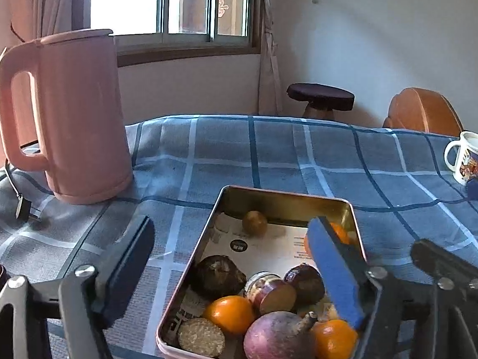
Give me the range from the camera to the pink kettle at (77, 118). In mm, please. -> I'd estimate 276 mm.
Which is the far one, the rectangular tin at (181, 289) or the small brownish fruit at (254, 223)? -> The small brownish fruit.
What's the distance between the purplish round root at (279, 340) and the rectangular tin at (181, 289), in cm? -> Best guess: 8.2 cm.
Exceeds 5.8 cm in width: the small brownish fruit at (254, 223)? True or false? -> false
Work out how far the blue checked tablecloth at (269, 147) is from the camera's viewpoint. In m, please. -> Close to 0.436 m.
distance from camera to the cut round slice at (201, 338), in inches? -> Roughly 5.3 in.
